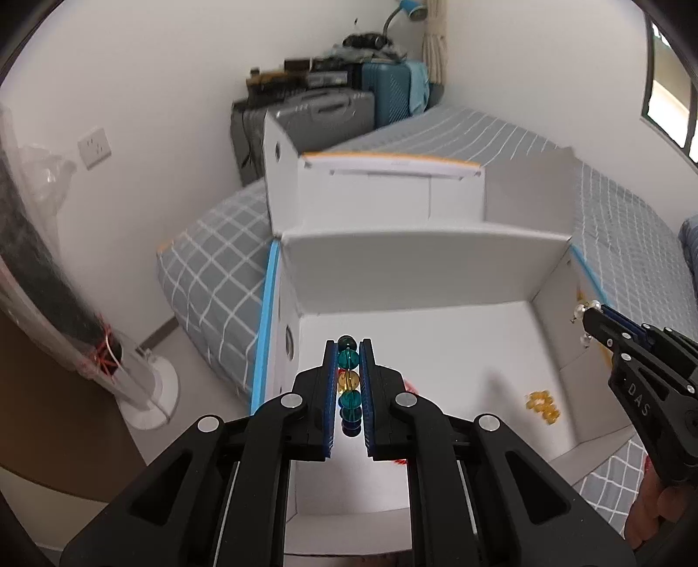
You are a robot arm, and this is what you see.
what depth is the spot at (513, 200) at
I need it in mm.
approximately 356 mm

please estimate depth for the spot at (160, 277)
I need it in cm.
approximately 40.7 cm

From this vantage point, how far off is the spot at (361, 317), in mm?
approximately 311 mm

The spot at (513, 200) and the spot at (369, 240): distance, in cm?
approximately 29.5 cm

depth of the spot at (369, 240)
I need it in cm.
approximately 23.1 cm

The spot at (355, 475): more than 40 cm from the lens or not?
nope

